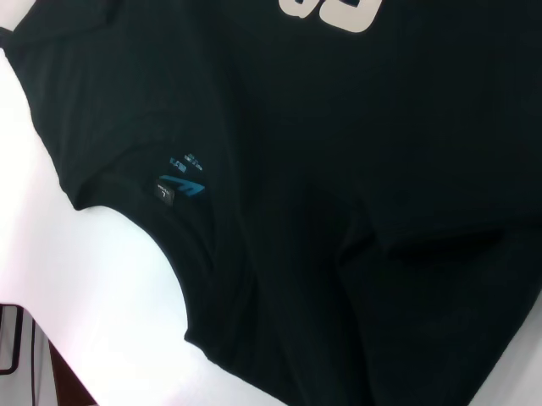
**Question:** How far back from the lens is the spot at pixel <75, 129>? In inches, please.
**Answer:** About 15.8 in.

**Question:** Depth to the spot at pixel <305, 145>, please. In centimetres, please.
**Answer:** About 27.4 cm.

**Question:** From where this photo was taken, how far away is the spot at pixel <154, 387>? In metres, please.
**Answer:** About 0.319 m.

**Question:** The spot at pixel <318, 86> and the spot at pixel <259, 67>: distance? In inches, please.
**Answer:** About 1.7 in.

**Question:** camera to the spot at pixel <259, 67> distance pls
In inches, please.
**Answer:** About 11.9 in.

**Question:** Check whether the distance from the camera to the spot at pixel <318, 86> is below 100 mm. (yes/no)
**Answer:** No.

